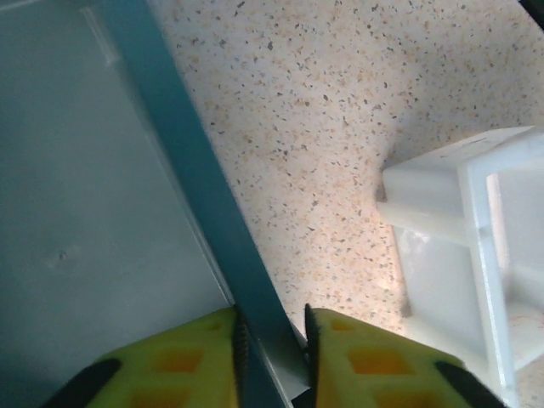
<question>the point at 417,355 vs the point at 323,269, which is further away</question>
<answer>the point at 323,269</answer>
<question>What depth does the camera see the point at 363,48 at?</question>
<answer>approximately 8.1 inches</answer>
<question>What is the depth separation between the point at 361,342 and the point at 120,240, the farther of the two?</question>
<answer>approximately 4.0 inches</answer>
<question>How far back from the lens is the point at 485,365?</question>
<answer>approximately 7.0 inches</answer>
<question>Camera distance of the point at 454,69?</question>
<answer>approximately 9.0 inches</answer>
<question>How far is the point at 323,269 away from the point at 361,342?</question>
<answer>approximately 5.9 inches</answer>
